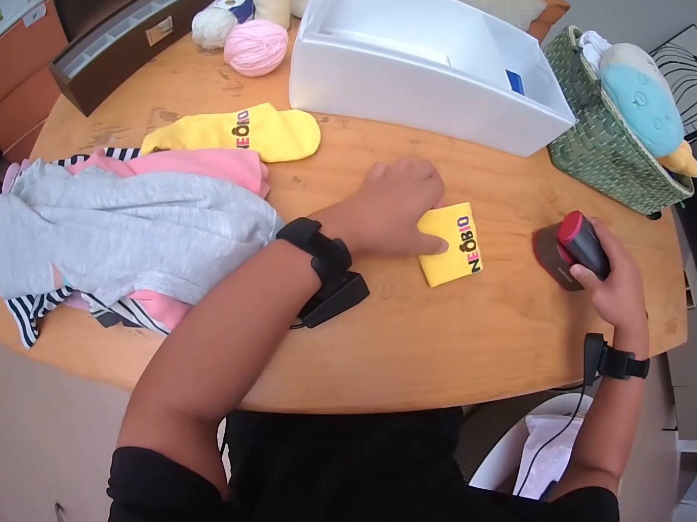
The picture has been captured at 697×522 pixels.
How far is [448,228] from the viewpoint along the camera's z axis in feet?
1.119

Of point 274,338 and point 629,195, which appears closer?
point 274,338

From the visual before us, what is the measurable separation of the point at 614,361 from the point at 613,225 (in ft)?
1.148

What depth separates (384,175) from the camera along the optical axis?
337mm

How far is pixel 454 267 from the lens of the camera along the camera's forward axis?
34.2 centimetres

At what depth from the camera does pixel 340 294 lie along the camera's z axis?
293mm

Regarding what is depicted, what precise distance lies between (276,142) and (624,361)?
495 mm

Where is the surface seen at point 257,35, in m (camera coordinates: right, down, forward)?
(-0.116, -0.268, 0.294)

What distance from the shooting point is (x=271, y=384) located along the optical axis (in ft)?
0.941

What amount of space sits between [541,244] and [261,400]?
41.8cm

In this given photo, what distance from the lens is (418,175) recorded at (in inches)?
13.01

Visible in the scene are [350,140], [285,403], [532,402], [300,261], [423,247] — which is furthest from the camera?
[532,402]

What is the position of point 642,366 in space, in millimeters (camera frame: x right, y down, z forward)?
(352, 132, 239)

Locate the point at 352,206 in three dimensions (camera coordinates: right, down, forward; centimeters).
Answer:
(0.3, -4.6, 26.5)

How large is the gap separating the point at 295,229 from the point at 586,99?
487 mm

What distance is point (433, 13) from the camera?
37.1cm

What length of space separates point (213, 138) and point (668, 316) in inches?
39.42

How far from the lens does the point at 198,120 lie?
1.020 ft

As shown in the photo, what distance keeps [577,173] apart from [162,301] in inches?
24.30

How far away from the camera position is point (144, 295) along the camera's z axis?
0.224 metres

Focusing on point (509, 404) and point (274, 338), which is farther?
point (509, 404)

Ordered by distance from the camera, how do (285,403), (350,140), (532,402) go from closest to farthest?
1. (285,403)
2. (350,140)
3. (532,402)

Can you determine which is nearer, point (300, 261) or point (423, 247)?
point (300, 261)
